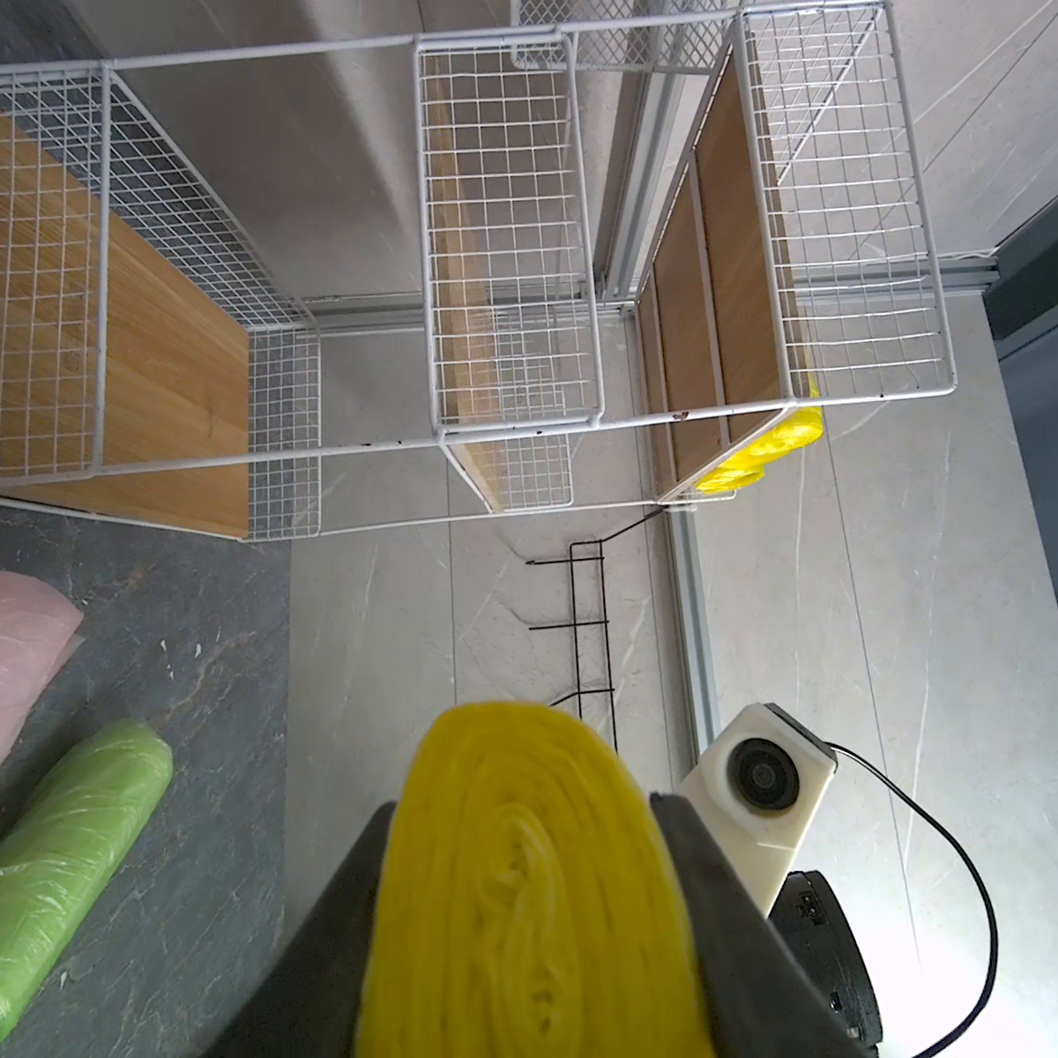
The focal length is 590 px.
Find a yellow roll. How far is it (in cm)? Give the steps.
Location: (567, 960)
Edge pixels: (381, 880), (676, 880)
Apparent span = 676 - 381 = 295 px
True span ≈ 3.5 cm
Depth = focal length * true span / apparent span = 590 * 3.5 / 295 = 7.0 cm
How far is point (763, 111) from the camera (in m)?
0.294
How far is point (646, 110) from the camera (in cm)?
50.5
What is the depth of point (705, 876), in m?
0.077
